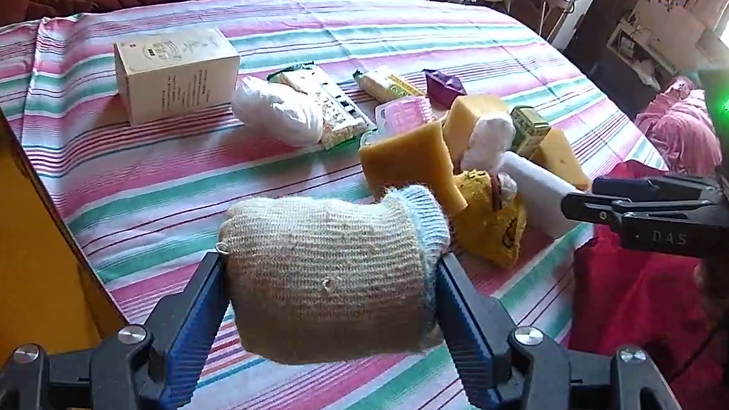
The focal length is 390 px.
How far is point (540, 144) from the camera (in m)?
0.323
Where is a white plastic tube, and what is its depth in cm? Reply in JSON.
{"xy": [535, 191], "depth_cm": 27.8}
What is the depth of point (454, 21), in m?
0.624
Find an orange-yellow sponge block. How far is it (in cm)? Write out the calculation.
Position in the image: (403, 160)
Opposite edges: (373, 193), (453, 166)
Apparent size = √((453 - 373)² + (193 - 166)²) = 84 px
Actual size ≈ 5.8 cm
Depth = focal length · actual size / apparent size = 390 · 5.8 / 84 = 26.9 cm
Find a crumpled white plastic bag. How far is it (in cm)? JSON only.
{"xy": [281, 110], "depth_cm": 28.7}
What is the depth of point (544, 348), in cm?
6.6
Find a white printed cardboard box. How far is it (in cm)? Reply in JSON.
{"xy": [178, 72], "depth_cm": 27.4}
